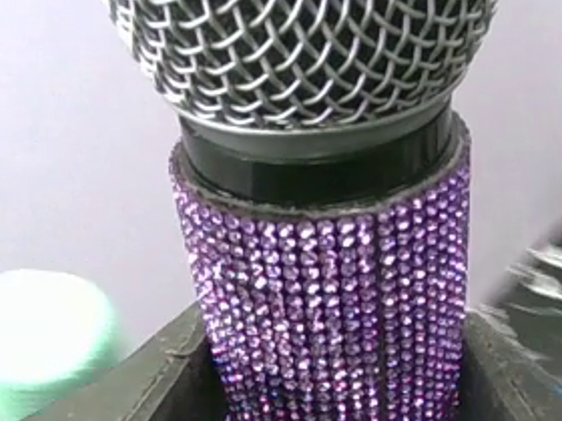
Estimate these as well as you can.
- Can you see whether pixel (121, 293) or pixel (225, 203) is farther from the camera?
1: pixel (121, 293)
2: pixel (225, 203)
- 1: pixel (121, 293)
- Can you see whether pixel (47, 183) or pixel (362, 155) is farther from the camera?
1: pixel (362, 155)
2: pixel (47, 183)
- 2: pixel (47, 183)
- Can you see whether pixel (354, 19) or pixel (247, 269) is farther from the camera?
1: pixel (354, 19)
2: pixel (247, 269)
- 2: pixel (247, 269)
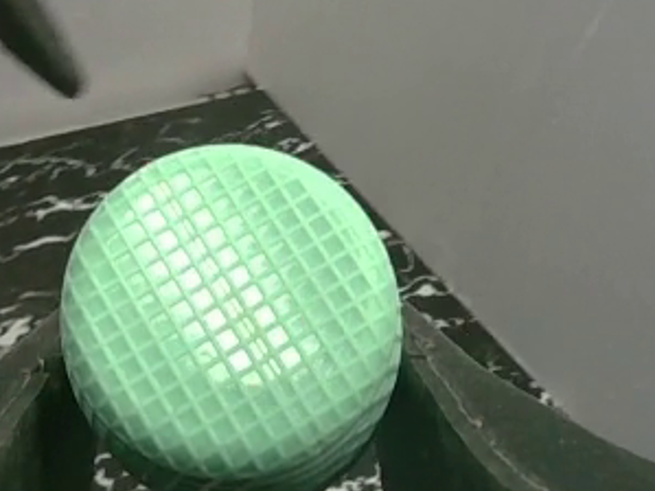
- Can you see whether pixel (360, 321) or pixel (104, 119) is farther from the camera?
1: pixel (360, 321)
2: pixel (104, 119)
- 2: pixel (104, 119)
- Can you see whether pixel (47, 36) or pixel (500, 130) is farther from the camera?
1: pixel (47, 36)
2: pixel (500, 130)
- 2: pixel (500, 130)
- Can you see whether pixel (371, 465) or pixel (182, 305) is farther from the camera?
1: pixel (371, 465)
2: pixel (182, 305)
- 1: pixel (371, 465)
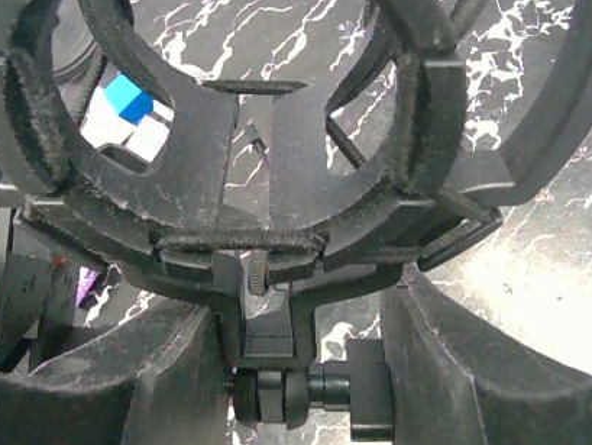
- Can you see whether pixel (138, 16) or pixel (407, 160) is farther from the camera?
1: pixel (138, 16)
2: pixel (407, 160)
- 1: pixel (138, 16)
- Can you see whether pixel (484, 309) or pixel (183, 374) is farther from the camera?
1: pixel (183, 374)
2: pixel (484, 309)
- 2: pixel (484, 309)
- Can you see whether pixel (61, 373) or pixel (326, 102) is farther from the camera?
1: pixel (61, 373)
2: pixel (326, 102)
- 2: pixel (326, 102)
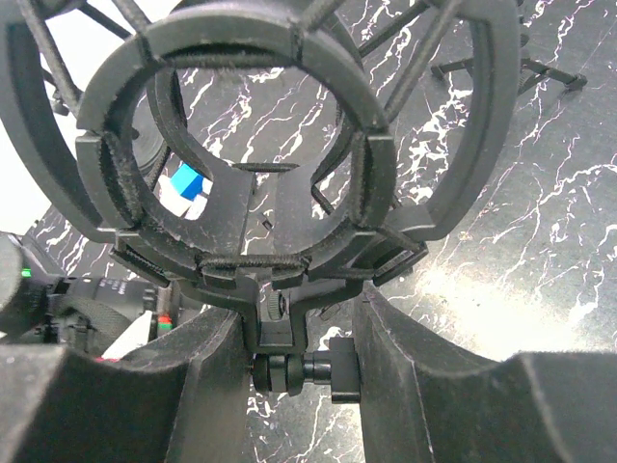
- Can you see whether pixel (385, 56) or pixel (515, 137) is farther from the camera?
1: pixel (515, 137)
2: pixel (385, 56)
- 2: pixel (385, 56)
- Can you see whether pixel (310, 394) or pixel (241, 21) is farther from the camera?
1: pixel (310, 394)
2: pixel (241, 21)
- 1: pixel (310, 394)
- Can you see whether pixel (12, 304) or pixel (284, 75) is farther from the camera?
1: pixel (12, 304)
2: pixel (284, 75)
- 2: pixel (284, 75)
